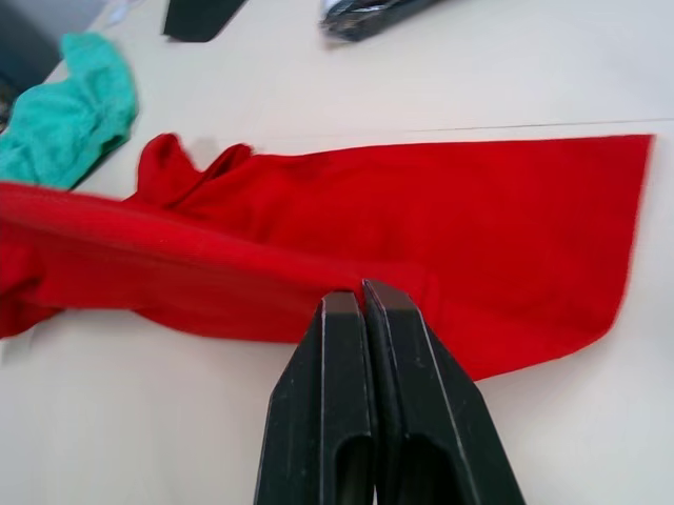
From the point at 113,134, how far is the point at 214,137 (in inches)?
6.27

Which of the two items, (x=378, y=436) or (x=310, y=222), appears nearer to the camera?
(x=378, y=436)

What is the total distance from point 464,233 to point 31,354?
0.379m

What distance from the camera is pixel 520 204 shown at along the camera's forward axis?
0.642 ft

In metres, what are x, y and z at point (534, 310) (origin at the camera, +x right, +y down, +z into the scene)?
(0.080, 0.025, 0.168)

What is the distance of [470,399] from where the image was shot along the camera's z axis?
60 millimetres

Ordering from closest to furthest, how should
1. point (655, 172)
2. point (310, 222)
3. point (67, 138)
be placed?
1. point (655, 172)
2. point (310, 222)
3. point (67, 138)

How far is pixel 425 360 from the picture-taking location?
0.213 feet

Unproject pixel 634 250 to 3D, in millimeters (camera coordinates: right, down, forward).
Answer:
(123, 1, 169)

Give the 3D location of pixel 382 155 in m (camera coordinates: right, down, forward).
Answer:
(0.027, -0.058, 0.256)

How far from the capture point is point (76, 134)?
18.67 inches

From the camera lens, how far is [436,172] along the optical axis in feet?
0.759

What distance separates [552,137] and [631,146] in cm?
3.7

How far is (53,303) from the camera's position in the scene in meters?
0.290

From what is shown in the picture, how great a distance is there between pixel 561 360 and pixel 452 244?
0.068 meters

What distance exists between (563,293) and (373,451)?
5.55 inches

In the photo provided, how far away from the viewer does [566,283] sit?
0.551 feet

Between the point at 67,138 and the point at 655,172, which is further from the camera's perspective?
the point at 67,138

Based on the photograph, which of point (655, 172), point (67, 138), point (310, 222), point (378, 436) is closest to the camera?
point (378, 436)

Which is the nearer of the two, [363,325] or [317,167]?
[363,325]

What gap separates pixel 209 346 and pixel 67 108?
1.362 ft

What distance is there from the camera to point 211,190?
0.289 m

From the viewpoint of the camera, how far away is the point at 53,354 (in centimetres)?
33.9
